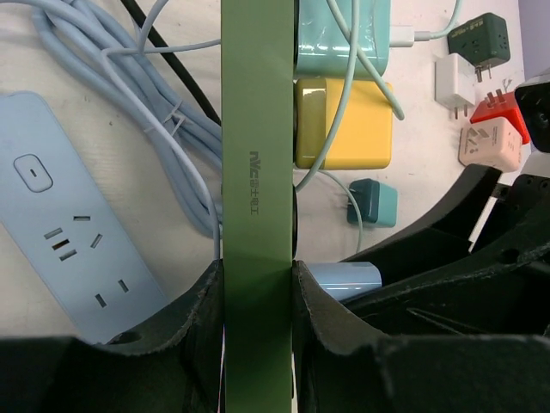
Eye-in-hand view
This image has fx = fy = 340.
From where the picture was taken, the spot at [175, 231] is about 225 mm away.
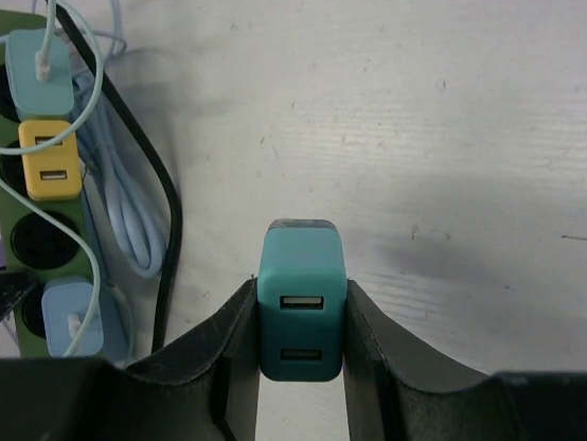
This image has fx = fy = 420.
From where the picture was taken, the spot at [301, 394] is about 230 mm away.
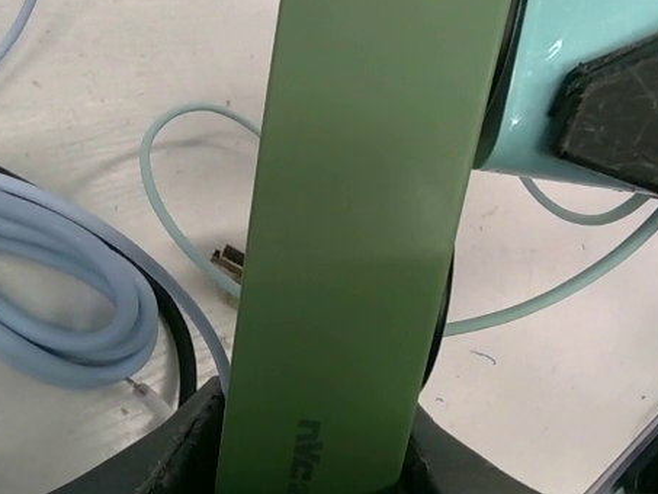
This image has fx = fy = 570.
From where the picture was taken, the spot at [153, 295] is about 210 mm away.
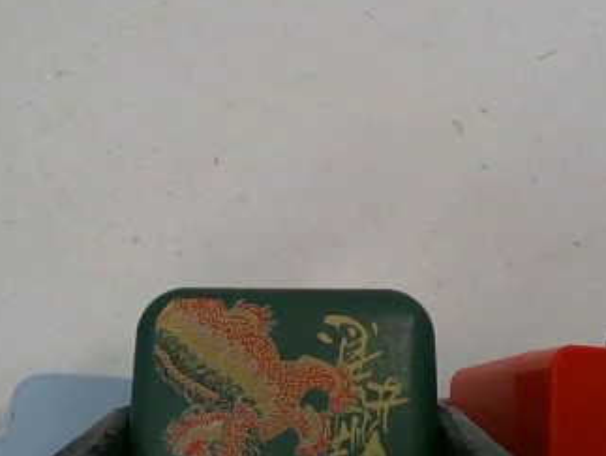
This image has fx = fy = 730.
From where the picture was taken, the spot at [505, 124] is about 311 mm away.
